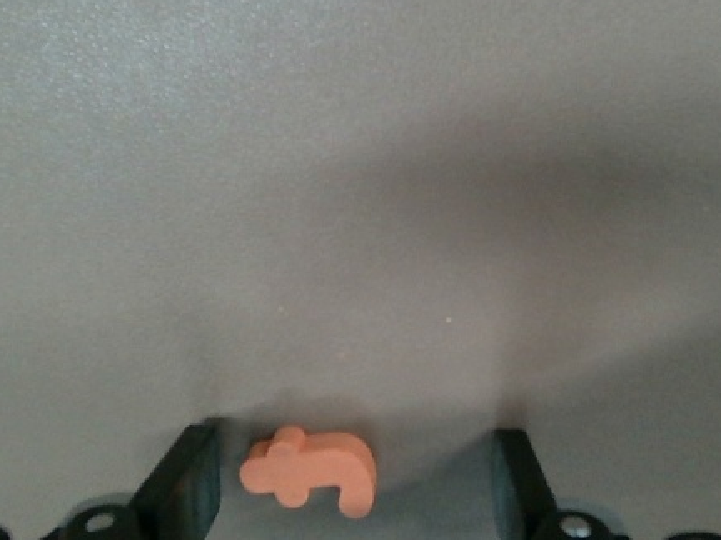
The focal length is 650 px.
Of pixel <463, 14> and pixel <226, 529>, the shallower in depth is pixel <463, 14>.
By my estimate, pixel <501, 369> is fifteen centimetres from the camera.
Pixel <251, 385> and pixel <226, 529> are four centimetres apart.
From the viewpoint of this photo, pixel <251, 385> is sixteen centimetres away.
Looking at pixel <232, 390> and pixel <414, 52>, what sits nearer the lens is pixel <414, 52>.
The depth of pixel <416, 170> is fourteen centimetres.
